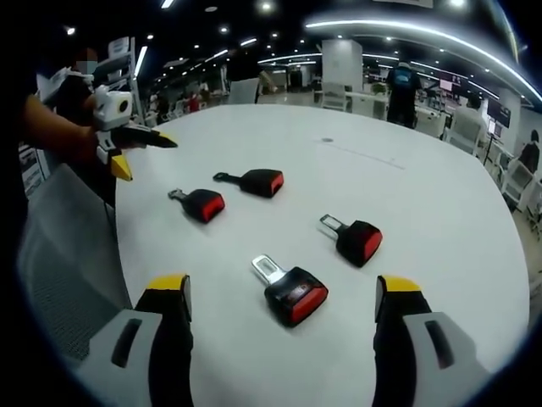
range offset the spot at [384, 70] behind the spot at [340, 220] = 3.433m
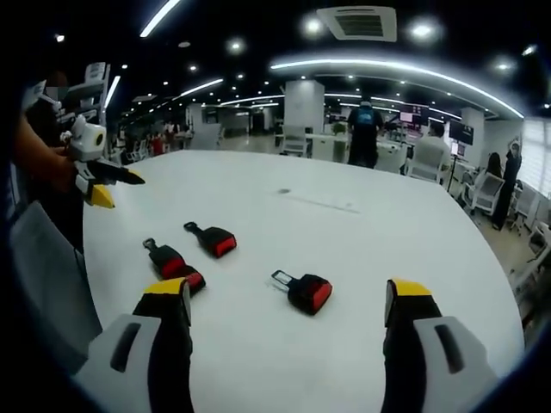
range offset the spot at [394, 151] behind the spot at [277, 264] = 2.493m
